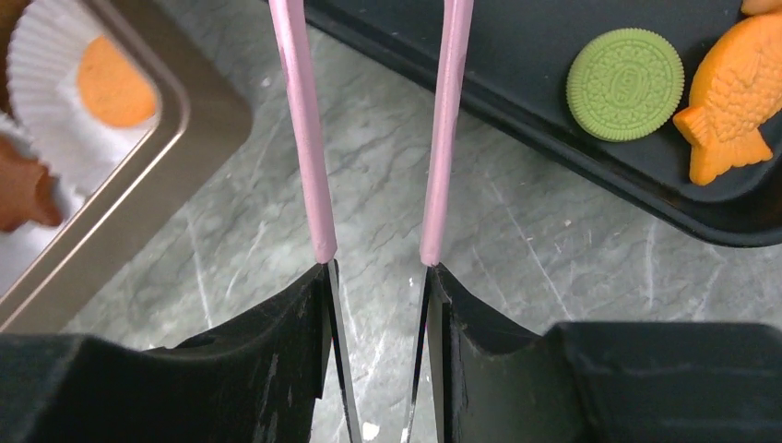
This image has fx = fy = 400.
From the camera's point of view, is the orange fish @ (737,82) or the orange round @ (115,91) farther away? The orange round
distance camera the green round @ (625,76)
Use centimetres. 15.9 cm
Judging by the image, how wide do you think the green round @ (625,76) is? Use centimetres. 4.5 cm
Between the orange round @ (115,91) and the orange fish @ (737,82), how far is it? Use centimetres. 25.9 cm
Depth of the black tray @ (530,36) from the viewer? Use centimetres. 16.9 cm
